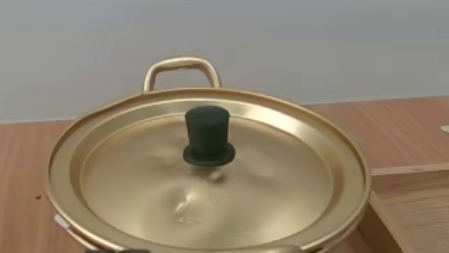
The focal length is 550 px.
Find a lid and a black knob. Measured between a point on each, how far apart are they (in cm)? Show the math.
Lid: at (181, 174), depth ≈ 28.6 cm
Black knob: at (209, 149), depth ≈ 29.0 cm
Difference in the image plane ≈ 2.0 cm
Depth difference = 29.0 - 28.6 = 0.4 cm
Total distance = sqrt(difference in the image plane^2 + depth difference^2) = sqrt(2.0^2 + 0.4^2) = 2.0 cm
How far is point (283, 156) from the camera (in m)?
0.307
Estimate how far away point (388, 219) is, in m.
0.332
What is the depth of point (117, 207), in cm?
26.9
